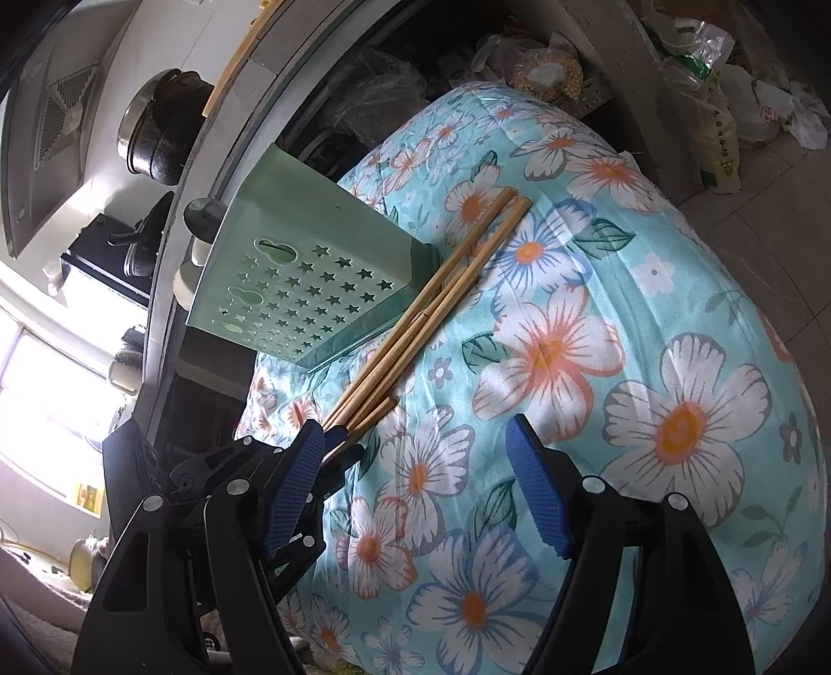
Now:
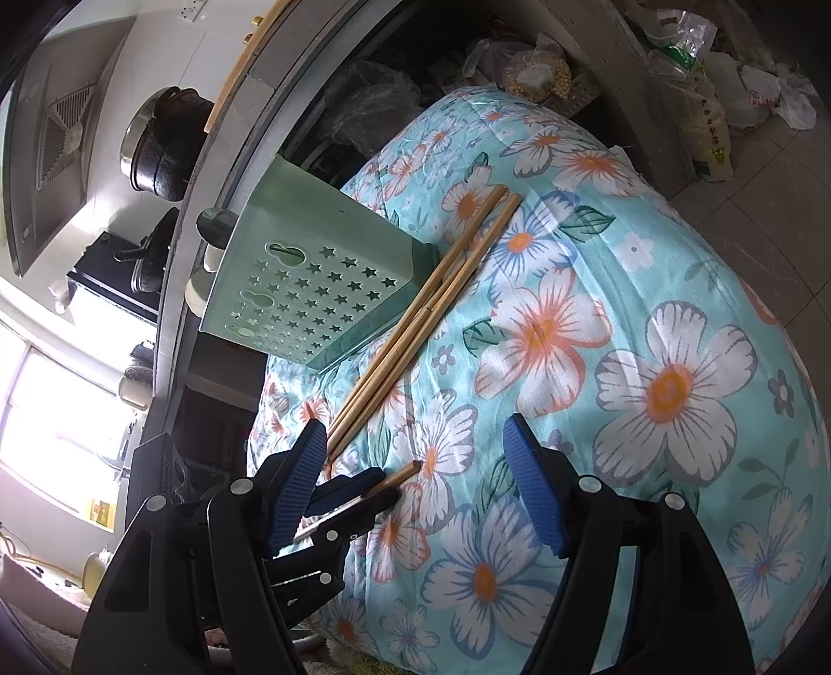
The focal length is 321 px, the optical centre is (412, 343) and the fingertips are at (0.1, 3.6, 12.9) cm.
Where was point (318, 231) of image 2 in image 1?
[311, 229]
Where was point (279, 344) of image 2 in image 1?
[268, 342]
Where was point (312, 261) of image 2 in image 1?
[304, 259]
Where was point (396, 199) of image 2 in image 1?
[396, 194]
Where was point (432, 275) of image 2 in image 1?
[431, 280]
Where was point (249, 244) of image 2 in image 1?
[237, 240]
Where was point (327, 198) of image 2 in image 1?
[322, 193]
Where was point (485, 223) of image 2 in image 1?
[490, 227]
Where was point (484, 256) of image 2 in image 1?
[488, 263]
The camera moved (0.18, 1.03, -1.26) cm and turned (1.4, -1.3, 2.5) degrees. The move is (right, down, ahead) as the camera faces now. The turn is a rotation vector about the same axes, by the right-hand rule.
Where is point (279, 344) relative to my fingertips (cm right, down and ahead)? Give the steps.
Same point in image 1: (268, 342)
Lens distortion: small
Without the rotation = (268, 342) rotated by (-1.4, 1.3, -2.5) degrees = (277, 356)
Shift in y = 356 - 344 = 12 px
Pixels from centre = 356 - 343 = 13 px
Depth = (focal length * move down - pixels from centre * move ahead) / shift = (321 * 1.03 - 13 * (-1.26)) / 12 = (330.63 - (-16.38)) / 12 = 347.01 / 12 = 28.9 cm
Right of the camera ≈ -12.8 cm
Down from the camera ≈ 0.1 cm
Offset = (right, down, depth) - fingertips = (-12.8, 0.1, 28.9) - (0.1, 3.6, 12.9) = (-12.9, -3.5, 16.0) cm
Is that point where the fingertips would close? no
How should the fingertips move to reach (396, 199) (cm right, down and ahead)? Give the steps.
Same point in image 1: (396, 194)
Lens distortion: small
Without the rotation = (396, 194) rotated by (-1.4, 1.3, -2.5) degrees = (397, 204)
Shift in y = 204 - 199 = 5 px, too small to triangulate
Depth by eye ≈ 31.3 cm
Right of the camera ≈ -1.7 cm
Down from the camera ≈ -15.1 cm
Offset = (right, down, depth) - fingertips = (-1.7, -15.1, 31.3) - (0.1, 3.6, 12.9) = (-1.8, -18.7, 18.4) cm
Is that point where the fingertips would close? no
